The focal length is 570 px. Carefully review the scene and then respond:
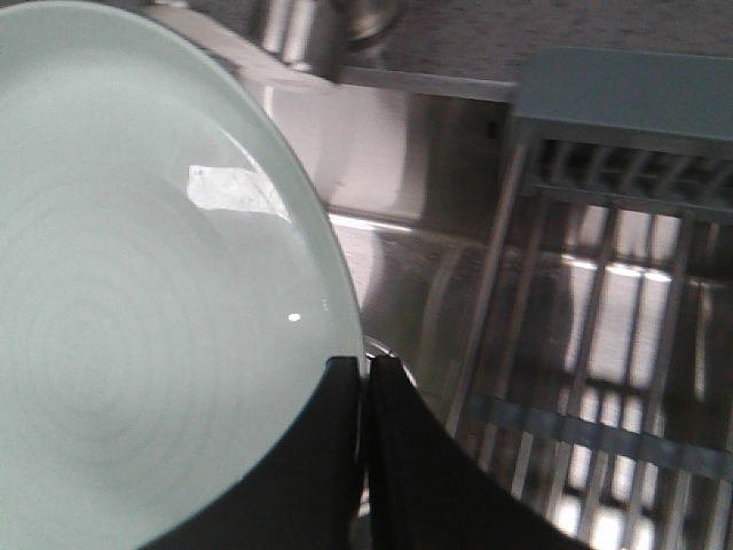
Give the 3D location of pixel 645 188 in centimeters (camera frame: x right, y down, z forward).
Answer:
(12.8, -3.2, 26.3)

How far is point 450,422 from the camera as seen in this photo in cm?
36.2

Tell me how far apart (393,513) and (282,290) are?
0.274 ft

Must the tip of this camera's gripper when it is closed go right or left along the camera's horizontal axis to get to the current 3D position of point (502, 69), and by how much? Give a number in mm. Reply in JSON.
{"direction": "right", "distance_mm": 60}

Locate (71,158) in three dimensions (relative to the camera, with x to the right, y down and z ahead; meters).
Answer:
(-0.081, -0.027, 0.158)

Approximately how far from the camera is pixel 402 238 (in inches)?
17.15

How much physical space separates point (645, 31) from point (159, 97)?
20.5 centimetres

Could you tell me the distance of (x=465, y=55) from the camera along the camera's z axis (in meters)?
0.260

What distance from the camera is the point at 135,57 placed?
143 mm

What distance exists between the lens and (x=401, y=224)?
42.8 centimetres

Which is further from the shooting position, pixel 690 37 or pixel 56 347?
pixel 690 37

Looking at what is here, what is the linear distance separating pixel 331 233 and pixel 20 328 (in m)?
0.099

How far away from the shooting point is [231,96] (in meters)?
0.133

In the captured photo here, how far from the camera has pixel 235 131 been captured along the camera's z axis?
0.463ft

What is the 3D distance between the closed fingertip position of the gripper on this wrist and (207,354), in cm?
5.1

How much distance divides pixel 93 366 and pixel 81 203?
45 mm

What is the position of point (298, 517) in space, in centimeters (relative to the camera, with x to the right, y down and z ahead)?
(-0.8, 2.9, 6.4)

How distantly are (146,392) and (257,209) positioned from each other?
2.31 inches

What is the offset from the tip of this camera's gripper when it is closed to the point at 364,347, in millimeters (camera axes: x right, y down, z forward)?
(0, -10, 4)

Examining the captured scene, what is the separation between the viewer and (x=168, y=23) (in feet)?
0.631

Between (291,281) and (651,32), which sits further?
(651,32)

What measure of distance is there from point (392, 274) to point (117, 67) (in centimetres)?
30.4

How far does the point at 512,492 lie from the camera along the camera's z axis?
1.053 ft

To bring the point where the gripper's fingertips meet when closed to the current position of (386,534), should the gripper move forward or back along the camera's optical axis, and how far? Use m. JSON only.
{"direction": "back", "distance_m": 0.048}

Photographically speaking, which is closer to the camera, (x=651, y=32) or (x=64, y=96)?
(x=64, y=96)

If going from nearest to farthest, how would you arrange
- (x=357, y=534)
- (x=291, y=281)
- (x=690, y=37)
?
(x=291, y=281) < (x=357, y=534) < (x=690, y=37)

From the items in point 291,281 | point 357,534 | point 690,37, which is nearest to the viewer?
point 291,281
